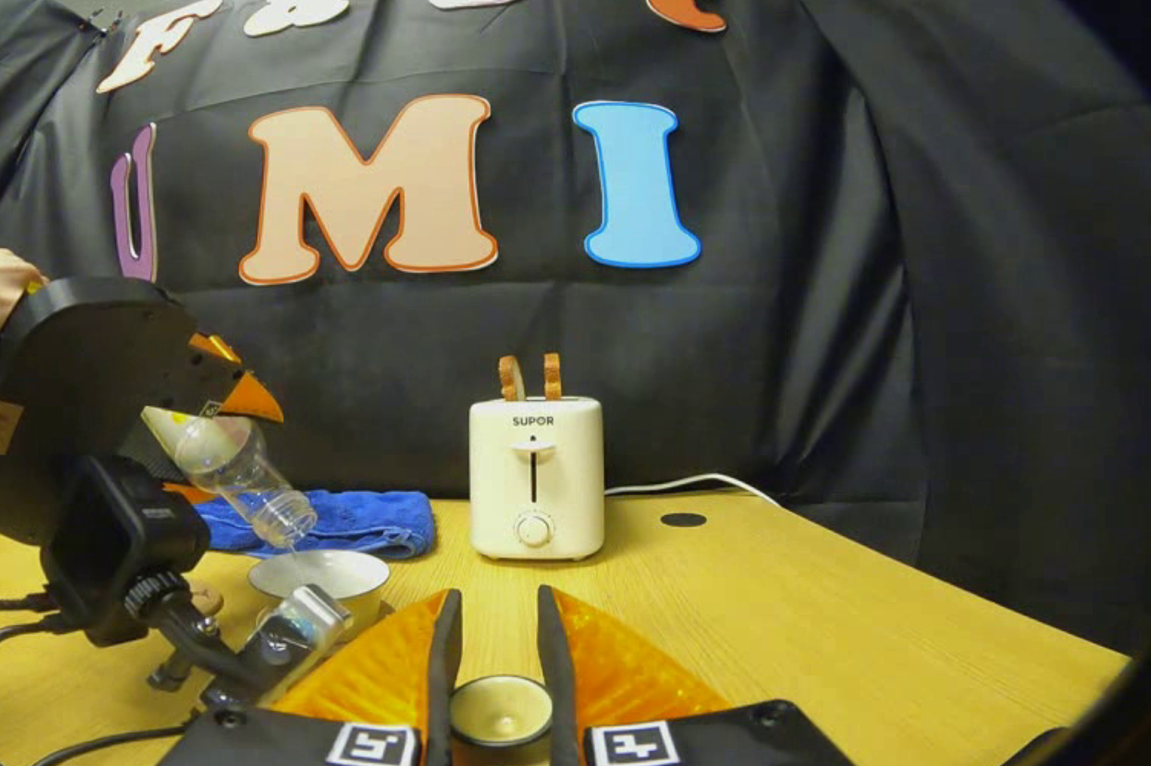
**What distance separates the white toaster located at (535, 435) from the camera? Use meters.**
0.436 meters.

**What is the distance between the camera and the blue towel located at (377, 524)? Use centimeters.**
47.1 centimeters.

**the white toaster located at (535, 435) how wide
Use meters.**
0.127 meters.

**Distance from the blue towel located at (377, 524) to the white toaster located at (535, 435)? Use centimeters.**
19.7 centimeters.

